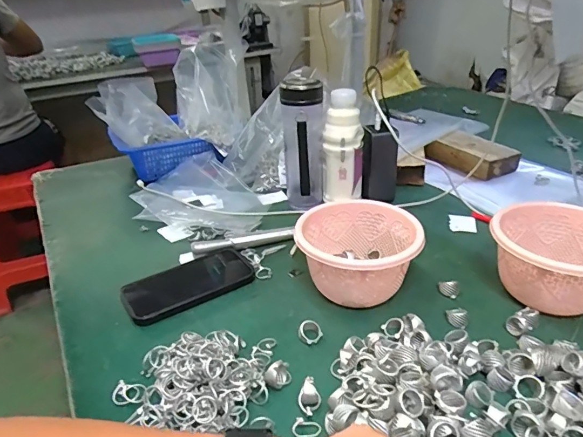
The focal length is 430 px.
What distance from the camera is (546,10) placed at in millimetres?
1724

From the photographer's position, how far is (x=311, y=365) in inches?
17.30

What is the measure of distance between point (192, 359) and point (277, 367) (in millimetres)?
80

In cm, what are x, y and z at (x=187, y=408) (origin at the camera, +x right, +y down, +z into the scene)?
(-9.1, 16.6, 37.4)

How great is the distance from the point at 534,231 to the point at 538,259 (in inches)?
3.92

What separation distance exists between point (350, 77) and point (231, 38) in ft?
1.124

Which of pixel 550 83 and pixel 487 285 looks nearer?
pixel 487 285

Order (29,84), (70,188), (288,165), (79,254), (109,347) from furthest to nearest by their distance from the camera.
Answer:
(29,84) > (70,188) > (288,165) > (79,254) > (109,347)

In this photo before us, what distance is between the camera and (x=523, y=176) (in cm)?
79.7

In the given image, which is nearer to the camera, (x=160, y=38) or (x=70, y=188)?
(x=70, y=188)

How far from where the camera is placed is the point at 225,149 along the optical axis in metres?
0.861

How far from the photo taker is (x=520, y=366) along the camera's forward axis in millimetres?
415

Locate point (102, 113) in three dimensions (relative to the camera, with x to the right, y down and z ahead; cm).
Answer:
(-35.0, -19.6, 79.8)

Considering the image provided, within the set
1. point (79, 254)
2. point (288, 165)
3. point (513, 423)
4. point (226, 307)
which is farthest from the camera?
point (288, 165)

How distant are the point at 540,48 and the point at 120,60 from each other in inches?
79.65

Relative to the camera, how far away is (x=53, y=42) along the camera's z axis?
2298 millimetres

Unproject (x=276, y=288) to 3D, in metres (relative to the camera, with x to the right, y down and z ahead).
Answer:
(-0.019, 0.092, 0.558)

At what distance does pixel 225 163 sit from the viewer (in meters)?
0.860

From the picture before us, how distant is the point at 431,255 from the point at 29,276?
1.591 meters

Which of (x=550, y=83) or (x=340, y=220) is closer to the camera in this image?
(x=340, y=220)

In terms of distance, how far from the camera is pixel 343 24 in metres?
1.045

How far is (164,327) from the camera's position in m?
0.497

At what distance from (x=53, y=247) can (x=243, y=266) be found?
33.6 centimetres
